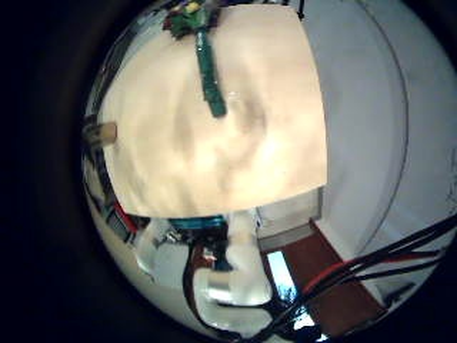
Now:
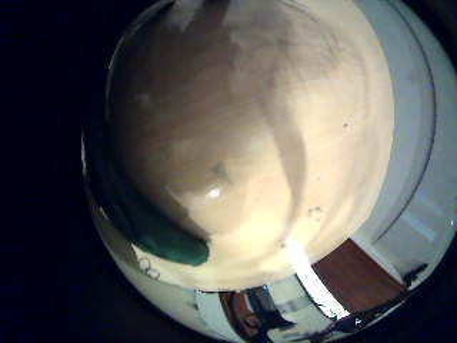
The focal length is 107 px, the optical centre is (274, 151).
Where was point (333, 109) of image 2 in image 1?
[260, 90]
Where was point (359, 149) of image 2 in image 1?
[274, 103]
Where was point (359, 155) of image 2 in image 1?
[274, 105]
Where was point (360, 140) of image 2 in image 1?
[274, 100]
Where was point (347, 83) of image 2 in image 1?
[267, 84]
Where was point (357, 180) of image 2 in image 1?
[277, 117]
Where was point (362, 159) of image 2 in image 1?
[277, 108]
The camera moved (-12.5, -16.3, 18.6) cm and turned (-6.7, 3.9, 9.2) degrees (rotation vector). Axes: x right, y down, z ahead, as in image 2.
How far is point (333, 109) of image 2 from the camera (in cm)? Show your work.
Same point in image 1: (260, 90)
Lens distortion: too large to triangulate
Estimated depth ≈ 6.2 cm
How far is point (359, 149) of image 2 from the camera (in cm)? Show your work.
Same point in image 1: (274, 103)
Lens distortion: too large to triangulate
Estimated depth ≈ 8.5 cm
